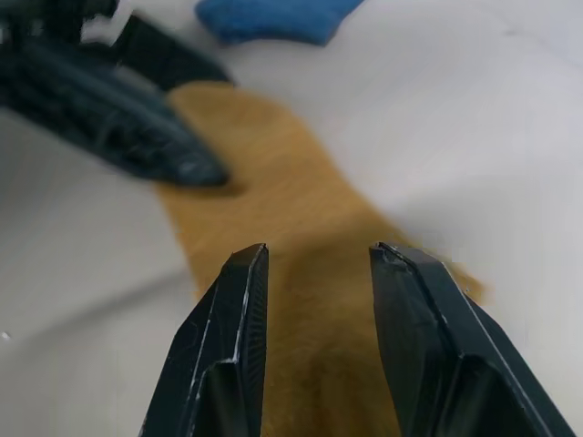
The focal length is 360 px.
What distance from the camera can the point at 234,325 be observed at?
2.55 inches

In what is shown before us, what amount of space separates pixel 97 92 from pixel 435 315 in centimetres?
10.7

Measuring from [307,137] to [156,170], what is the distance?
2.75 inches

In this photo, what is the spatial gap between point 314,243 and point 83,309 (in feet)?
0.29

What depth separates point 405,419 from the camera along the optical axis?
6.9 centimetres

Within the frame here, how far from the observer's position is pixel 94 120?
0.11 m

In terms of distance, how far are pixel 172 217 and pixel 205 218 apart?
0.01 m

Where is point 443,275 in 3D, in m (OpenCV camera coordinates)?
(0.031, 0.011, 0.071)

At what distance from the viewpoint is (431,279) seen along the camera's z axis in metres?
0.07

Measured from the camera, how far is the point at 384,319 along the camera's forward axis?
82 mm

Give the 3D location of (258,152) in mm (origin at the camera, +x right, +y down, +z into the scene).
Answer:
(-12, -27, 146)

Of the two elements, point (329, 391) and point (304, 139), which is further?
point (304, 139)

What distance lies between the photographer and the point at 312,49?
0.23 metres

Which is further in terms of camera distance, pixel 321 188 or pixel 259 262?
pixel 321 188

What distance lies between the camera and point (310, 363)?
0.292 feet

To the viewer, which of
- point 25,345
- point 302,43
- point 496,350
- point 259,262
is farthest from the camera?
point 302,43

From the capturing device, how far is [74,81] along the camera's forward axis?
0.339 feet

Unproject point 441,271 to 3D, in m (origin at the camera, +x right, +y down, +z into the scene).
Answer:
(0.031, 0.011, 0.072)

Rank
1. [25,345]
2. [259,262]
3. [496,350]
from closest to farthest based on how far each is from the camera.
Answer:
[496,350] → [259,262] → [25,345]

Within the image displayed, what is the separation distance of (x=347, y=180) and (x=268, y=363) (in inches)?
3.54

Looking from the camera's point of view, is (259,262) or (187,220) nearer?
(259,262)

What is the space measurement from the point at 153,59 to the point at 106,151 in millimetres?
89

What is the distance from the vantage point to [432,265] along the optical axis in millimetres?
74
